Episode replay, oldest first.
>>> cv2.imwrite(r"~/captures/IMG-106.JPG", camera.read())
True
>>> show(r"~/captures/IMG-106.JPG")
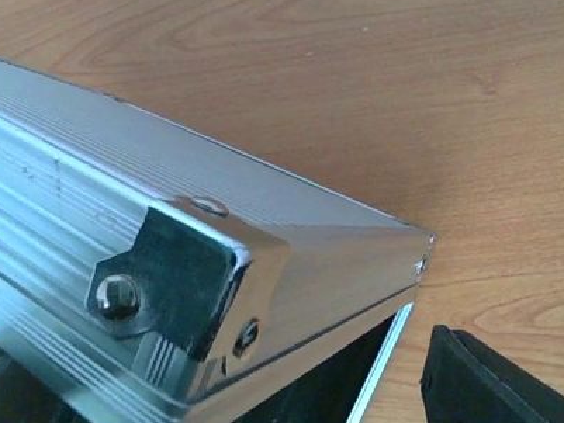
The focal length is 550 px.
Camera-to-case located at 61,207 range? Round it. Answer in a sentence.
Measured from the camera, the case located at 61,207 is 0.08 m away.
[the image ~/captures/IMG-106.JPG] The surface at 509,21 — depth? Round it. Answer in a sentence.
The estimated depth of the surface at 509,21 from the camera is 0.30 m.
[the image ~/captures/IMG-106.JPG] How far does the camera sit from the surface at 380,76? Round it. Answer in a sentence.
Along the camera's viewing axis, the surface at 380,76 is 0.32 m out.
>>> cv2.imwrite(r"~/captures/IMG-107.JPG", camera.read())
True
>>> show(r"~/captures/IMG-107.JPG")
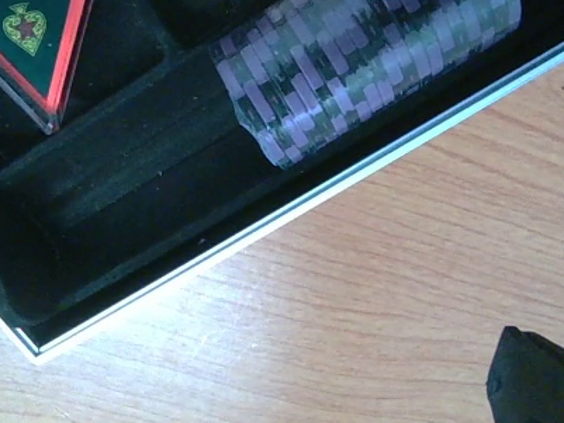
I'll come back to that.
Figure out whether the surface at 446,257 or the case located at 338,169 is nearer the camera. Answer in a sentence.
For the case located at 338,169 versus the surface at 446,257, closer to the camera is the case located at 338,169.
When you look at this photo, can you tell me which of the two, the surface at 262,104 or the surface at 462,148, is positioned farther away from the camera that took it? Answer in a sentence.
Of the pair the surface at 262,104 and the surface at 462,148, the one farther out is the surface at 462,148.
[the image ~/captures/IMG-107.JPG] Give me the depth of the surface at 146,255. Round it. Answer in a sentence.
Looking through the camera, the surface at 146,255 is about 0.17 m away.
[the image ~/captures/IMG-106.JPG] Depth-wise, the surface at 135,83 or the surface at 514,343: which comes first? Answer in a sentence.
Checking the surface at 135,83 against the surface at 514,343, the one with less depth is the surface at 514,343.
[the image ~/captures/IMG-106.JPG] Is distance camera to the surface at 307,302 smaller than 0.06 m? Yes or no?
No
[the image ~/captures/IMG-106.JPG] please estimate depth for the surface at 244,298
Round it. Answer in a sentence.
The surface at 244,298 appears at a camera distance of 0.07 m.
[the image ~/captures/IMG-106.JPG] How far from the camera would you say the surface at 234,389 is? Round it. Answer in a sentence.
The distance between the lens and the surface at 234,389 is 0.09 m.
